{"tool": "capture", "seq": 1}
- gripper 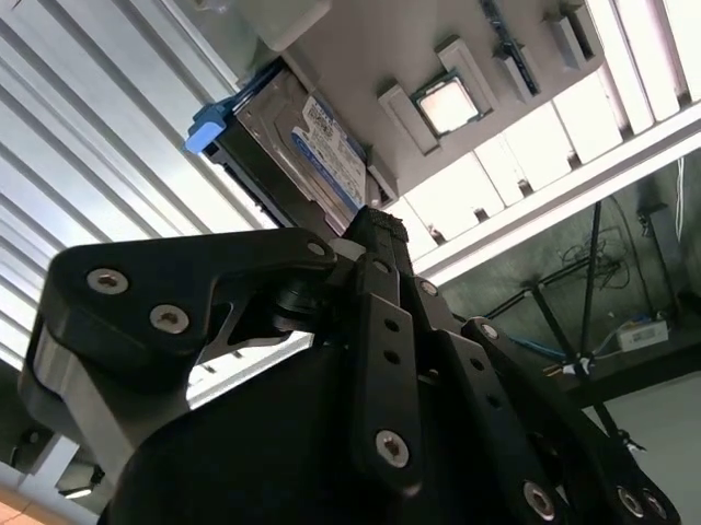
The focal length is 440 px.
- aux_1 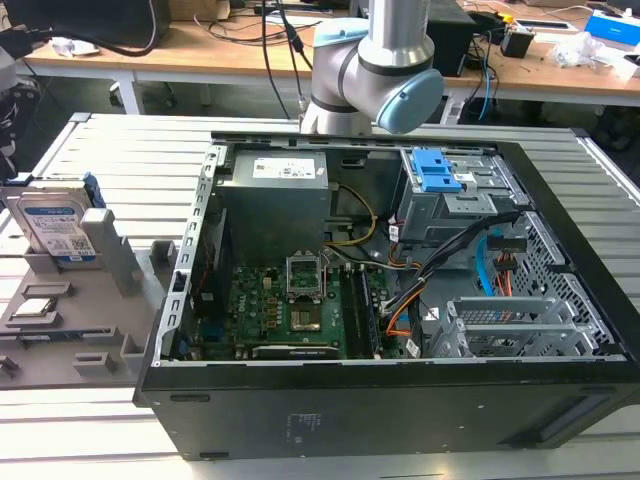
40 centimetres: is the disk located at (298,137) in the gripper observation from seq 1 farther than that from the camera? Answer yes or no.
no
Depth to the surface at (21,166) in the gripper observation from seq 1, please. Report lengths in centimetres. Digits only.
34.7
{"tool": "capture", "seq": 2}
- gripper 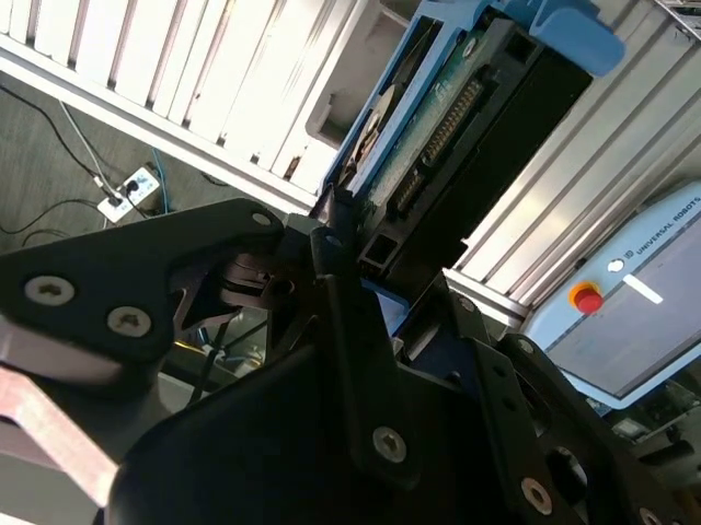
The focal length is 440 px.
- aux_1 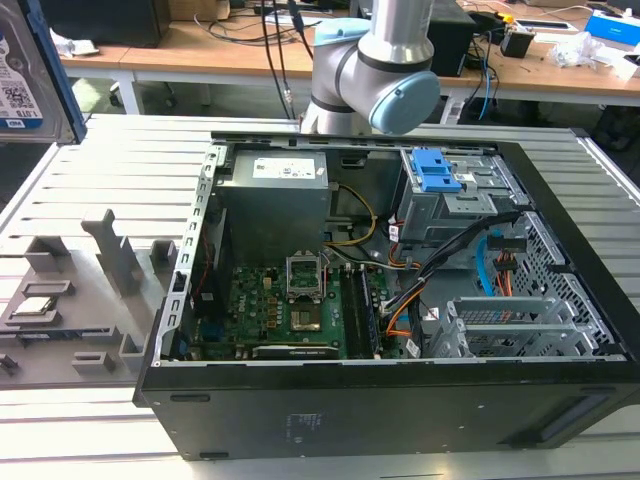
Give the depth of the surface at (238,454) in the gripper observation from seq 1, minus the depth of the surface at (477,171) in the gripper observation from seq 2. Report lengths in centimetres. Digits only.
-5.0
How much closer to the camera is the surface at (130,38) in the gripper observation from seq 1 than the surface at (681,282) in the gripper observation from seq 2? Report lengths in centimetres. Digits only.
22.0
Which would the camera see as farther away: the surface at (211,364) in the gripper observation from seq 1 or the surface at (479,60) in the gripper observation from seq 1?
surface at (211,364) in the gripper observation from seq 1
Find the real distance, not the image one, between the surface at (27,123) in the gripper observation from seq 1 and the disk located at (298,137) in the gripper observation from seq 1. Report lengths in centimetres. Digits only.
25.3
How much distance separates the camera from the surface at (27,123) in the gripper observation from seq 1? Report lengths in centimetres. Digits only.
32.8
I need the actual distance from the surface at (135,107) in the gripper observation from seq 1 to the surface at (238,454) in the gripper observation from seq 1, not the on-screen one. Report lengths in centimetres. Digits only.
32.8
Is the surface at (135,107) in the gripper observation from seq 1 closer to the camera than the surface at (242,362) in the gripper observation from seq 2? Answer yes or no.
yes
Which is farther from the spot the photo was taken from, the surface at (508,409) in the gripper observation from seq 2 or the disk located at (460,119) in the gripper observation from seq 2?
disk located at (460,119) in the gripper observation from seq 2
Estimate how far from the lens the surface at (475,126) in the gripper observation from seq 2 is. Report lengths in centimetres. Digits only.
10.6
